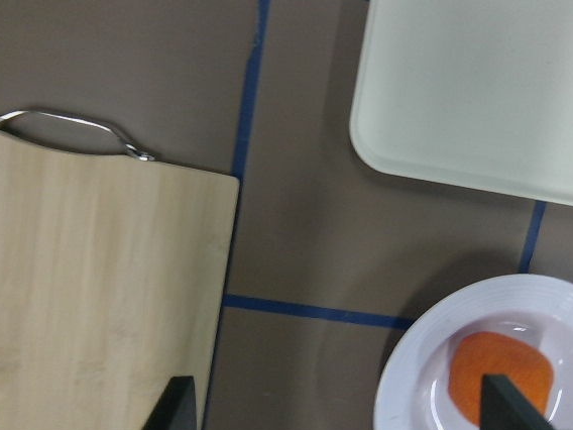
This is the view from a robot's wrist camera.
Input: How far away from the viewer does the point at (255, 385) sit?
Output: 369 millimetres
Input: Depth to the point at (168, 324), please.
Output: 343 millimetres
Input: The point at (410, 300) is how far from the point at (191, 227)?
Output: 181 millimetres
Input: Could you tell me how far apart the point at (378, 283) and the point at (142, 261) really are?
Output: 179 millimetres
